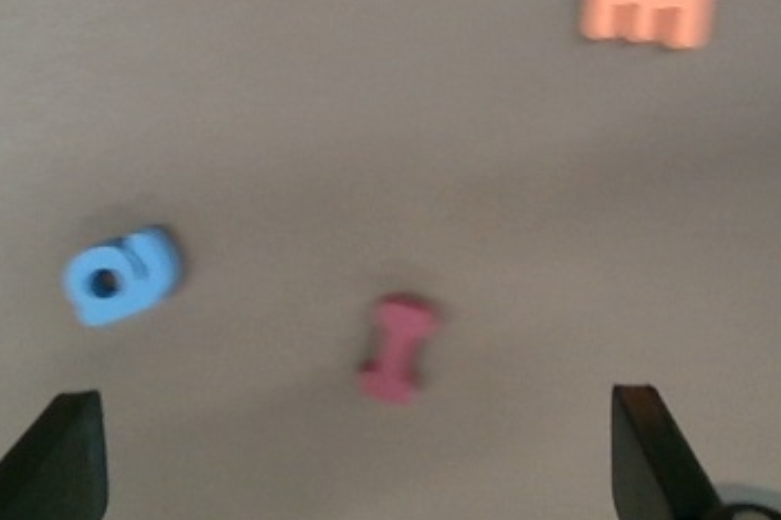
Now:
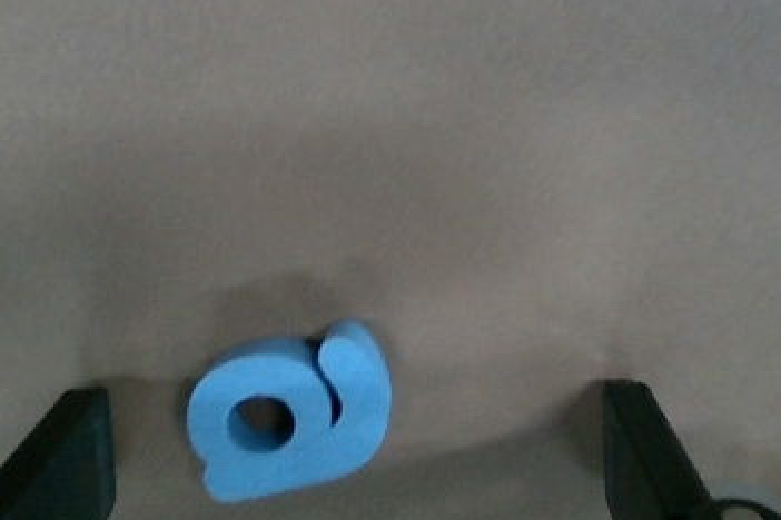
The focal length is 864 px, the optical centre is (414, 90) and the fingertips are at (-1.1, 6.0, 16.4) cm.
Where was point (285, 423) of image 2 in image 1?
[117, 283]
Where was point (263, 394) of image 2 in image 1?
[105, 267]
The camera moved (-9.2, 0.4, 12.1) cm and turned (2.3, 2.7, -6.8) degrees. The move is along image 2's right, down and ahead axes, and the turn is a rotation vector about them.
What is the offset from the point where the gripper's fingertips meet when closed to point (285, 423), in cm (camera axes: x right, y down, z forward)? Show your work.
Match in image 1: (117, 283)
Lens distortion: small
With the camera's turn undone = (117, 283) rotated by (-2.3, -2.7, 6.8) degrees = (44, 283)
Shift in x = 44 − 285 = -241 px
Pixels from centre = 44 − 414 = -370 px
Depth = (focal length × move right − pixels from centre × move ahead) / shift = (864 × (-9.2) − (-370) × 12.1) / (-241) = (-7948.8 − (-4477)) / (-241) = -3471.8 / (-241) = 14.4 cm
Right of the camera = (x − centre x) × depth / focal length = (285 − 414) × 14.4 / 864 = -2.2 cm
Down from the camera = (y − centre y) × depth / focal length = (423 − 90) × 14.4 / 864 = 5.5 cm
Offset = (right, down, depth) − fingertips = (-2.2, 5.5, 14.4) − (-1.1, 6.0, 16.4) = (-1.1, -0.5, -2.0) cm
Is that point where the fingertips would close? yes
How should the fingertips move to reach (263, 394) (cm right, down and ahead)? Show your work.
Match in image 1: (105, 267)
Lens distortion: small
With the camera's turn undone = (105, 267) rotated by (-2.3, -2.7, 6.8) degrees = (34, 266)
Shift in x = 34 − 263 = -229 px
Pixels from centre = 34 − 414 = -380 px
Depth = (focal length × move right − pixels from centre × move ahead) / shift = (864 × (-9.2) − (-380) × 12.1) / (-229) = (-7948.8 − (-4598)) / (-229) = -3350.8 / (-229) = 14.6 cm
Right of the camera = (x − centre x) × depth / focal length = (263 − 414) × 14.6 / 864 = -2.6 cm
Down from the camera = (y − centre y) × depth / focal length = (394 − 90) × 14.6 / 864 = 5.1 cm
Offset = (right, down, depth) − fingertips = (-2.6, 5.1, 14.6) − (-1.1, 6.0, 16.4) = (-1.5, -0.9, -1.8) cm
Is that point where the fingertips would close? maybe
